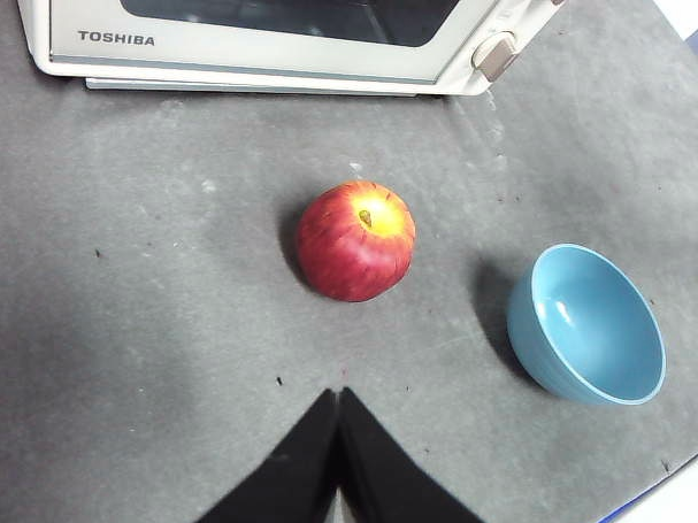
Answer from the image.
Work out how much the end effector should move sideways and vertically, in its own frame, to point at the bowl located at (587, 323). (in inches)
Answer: Right by 7.9 inches, down by 4.5 inches
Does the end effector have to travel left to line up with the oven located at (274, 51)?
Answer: Yes
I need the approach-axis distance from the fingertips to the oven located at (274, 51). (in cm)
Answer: 28.0 centimetres
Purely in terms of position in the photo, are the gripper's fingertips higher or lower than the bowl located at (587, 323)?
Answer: Lower
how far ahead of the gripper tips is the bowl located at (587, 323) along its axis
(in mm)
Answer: 280 millimetres
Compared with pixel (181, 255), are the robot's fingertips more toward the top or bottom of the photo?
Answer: Bottom
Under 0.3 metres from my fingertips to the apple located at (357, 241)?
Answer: Yes
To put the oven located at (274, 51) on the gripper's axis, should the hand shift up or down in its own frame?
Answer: Up
